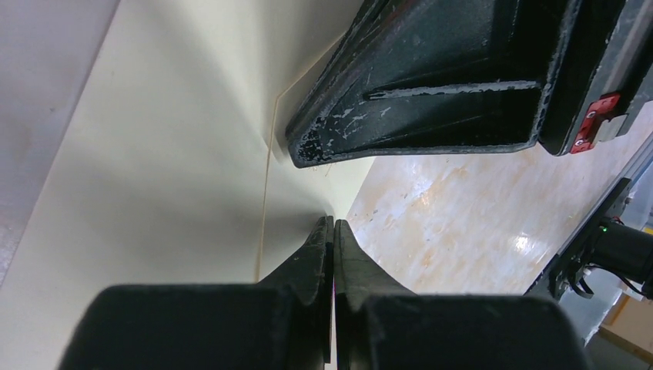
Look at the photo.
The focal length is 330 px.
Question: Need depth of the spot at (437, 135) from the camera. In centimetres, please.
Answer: Maybe 11 centimetres.

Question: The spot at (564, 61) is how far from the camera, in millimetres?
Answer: Somewhere near 86 millimetres.

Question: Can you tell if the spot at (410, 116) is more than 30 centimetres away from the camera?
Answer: No.

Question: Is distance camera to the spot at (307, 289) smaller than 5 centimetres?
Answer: No.

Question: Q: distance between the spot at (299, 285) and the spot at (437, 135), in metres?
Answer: 0.07 metres

